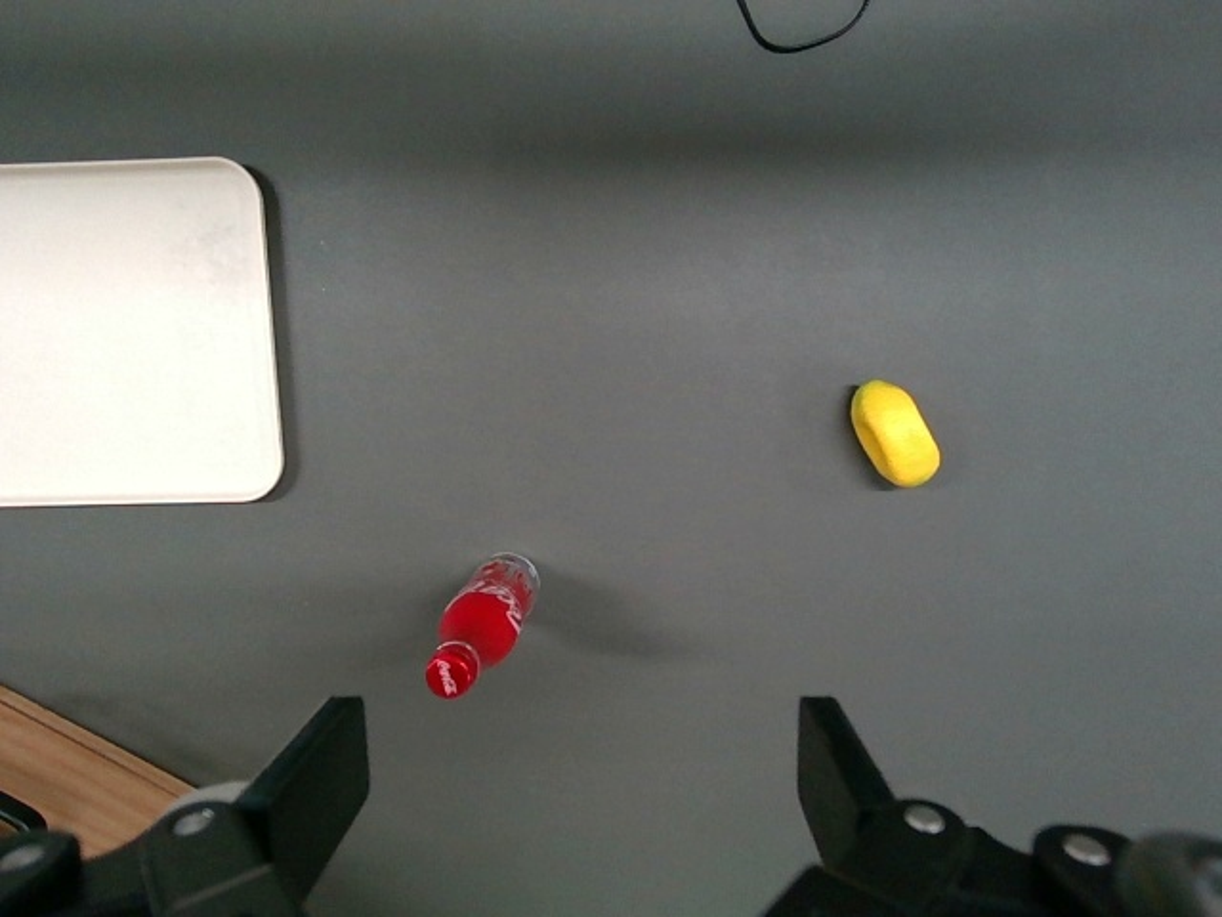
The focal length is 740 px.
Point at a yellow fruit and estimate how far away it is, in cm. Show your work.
Location: (888, 425)
Opposite edges: (867, 385), (920, 484)
Size in pixels = sqrt((920 - 867)**2 + (484 - 385)**2) = 112 px
Physical size ~ 8.4 cm
Depth = focal length * physical size / size in pixels = 740 * 8.4 / 112 = 55.5 cm
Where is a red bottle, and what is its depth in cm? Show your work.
Location: (482, 621)
Opposite edges: (447, 609), (513, 643)
Size in pixels = sqrt((513 - 447)**2 + (643 - 609)**2) = 74 px
Physical size ~ 4.9 cm
Depth = focal length * physical size / size in pixels = 740 * 4.9 / 74 = 49.0 cm
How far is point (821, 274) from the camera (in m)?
0.58
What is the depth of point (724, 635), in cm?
61.3
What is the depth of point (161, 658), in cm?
62.6
